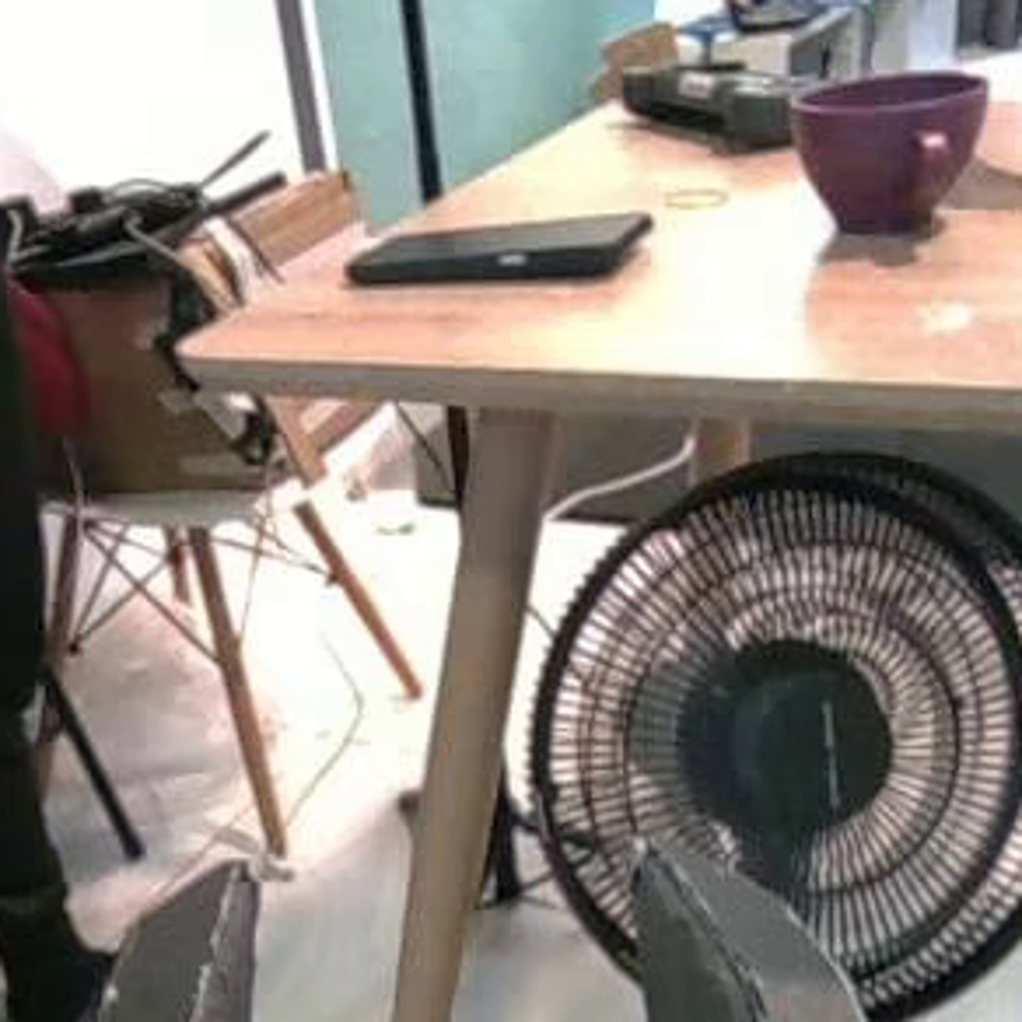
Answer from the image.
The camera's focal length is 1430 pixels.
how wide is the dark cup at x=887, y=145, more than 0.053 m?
Yes

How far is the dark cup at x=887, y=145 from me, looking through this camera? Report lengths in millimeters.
784

